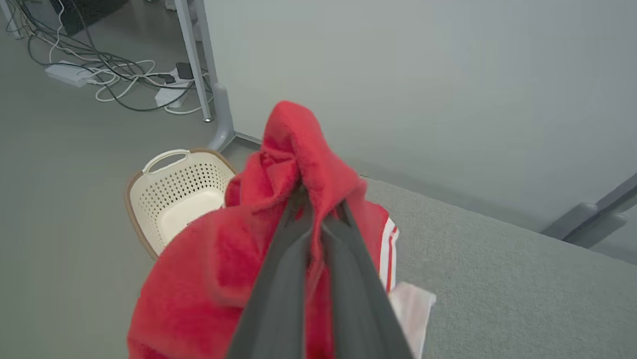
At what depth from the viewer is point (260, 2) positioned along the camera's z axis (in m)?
0.555

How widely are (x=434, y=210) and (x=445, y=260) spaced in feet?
0.267

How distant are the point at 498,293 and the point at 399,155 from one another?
428mm

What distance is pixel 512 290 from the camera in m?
0.331

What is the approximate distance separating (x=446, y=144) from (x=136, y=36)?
157.7 cm

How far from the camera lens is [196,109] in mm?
1035

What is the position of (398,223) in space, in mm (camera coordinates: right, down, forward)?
(109, 60, 388)

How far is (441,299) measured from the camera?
1.043 feet

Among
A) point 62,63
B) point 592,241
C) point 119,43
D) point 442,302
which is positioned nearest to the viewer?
point 442,302

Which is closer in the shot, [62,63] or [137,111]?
[137,111]

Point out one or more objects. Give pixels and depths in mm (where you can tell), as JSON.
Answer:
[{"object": "red garment", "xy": [294, 156]}, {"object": "cream perforated laundry basket", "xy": [178, 196], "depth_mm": 783}]

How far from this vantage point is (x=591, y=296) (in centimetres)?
33.2

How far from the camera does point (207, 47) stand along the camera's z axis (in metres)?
0.697

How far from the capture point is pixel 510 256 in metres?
0.365

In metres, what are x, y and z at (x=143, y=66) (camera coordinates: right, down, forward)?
(-0.782, -0.504, 1.219)

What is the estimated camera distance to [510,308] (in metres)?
0.314

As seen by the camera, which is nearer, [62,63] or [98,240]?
[98,240]

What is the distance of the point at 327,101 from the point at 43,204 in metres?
0.851
